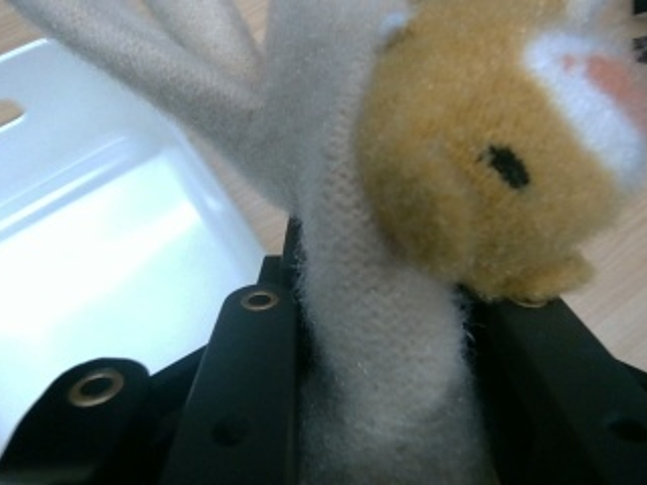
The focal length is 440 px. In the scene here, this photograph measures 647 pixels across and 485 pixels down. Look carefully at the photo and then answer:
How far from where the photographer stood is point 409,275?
0.221 ft

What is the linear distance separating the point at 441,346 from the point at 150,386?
0.145 feet

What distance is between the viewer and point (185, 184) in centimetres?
31.7

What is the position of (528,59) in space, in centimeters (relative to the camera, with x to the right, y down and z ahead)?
(2.9, -2.6, 6.0)

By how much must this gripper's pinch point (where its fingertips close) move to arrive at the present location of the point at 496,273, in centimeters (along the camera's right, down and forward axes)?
(1.4, 0.3, -4.1)

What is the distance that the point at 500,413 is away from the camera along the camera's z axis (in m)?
0.071

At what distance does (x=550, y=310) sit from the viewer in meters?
0.074

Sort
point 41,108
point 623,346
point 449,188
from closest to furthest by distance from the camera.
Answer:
point 449,188 < point 623,346 < point 41,108

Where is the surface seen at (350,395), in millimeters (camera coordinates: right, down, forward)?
(4, 25, 70)

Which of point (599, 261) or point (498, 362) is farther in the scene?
point (599, 261)

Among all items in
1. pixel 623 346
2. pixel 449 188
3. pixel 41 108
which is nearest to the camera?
pixel 449 188

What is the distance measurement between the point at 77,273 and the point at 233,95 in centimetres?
25.5

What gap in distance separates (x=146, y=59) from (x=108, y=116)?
26.4 centimetres

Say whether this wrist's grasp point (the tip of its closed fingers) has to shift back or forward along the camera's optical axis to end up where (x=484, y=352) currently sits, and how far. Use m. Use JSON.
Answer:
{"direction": "back", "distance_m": 0.034}

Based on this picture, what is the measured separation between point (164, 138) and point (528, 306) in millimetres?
304

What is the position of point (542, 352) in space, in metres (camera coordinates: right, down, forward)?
(0.032, 0.016, 0.063)

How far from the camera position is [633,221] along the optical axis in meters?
0.320

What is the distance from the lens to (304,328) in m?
0.076

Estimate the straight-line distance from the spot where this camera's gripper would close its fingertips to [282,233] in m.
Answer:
0.206

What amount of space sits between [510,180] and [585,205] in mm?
12

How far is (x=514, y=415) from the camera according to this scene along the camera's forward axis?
0.214ft

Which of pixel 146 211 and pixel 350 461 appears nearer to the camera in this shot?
pixel 350 461

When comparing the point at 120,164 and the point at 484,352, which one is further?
the point at 120,164

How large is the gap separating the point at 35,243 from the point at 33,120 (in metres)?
0.092

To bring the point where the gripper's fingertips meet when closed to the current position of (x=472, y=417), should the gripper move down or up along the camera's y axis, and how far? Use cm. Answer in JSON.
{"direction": "down", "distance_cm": 2.8}

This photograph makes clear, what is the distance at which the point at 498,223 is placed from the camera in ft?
0.203

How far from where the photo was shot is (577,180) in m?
0.060
